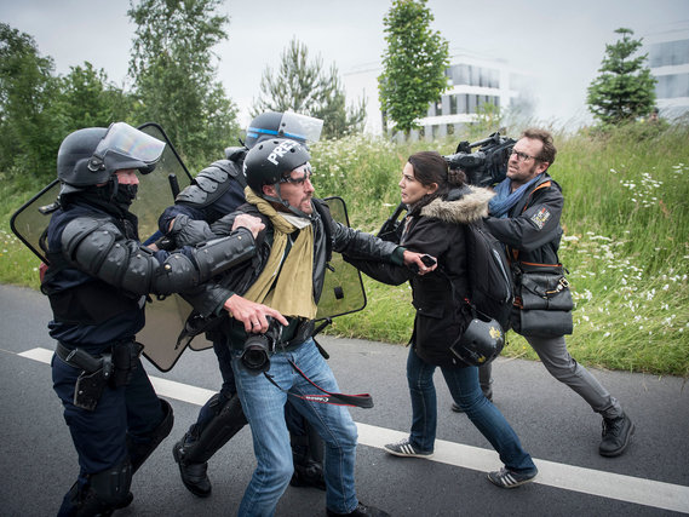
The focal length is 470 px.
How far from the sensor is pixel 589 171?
6.55m

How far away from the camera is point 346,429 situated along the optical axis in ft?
7.03

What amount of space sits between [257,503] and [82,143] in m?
1.64

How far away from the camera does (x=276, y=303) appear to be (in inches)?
78.5

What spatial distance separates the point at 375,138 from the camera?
9.62m

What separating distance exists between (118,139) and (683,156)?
7.40 meters

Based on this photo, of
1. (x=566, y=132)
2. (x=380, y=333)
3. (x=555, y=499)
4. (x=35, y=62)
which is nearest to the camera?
(x=555, y=499)

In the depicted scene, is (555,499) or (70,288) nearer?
(70,288)

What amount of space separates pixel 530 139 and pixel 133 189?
89.9 inches

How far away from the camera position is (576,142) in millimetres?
7579

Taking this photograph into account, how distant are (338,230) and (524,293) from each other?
4.02 feet

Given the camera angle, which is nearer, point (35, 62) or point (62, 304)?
point (62, 304)

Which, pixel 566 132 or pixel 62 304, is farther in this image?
pixel 566 132

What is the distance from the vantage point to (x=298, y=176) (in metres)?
2.02

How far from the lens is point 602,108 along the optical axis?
11.4 meters

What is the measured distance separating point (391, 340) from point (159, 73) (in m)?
10.9

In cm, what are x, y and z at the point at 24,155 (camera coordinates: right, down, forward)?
(-904, -291, 1334)

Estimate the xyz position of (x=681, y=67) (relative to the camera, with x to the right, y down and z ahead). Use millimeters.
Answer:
(30222, -17169, 41820)

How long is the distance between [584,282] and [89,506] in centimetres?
473

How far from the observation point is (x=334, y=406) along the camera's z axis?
84.7 inches

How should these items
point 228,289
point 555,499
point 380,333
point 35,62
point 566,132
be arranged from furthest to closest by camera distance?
point 35,62 > point 566,132 > point 380,333 > point 555,499 > point 228,289

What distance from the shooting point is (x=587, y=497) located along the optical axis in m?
2.39

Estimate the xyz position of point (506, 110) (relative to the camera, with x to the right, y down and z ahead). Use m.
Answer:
(3.05, -2.78, 8.79)
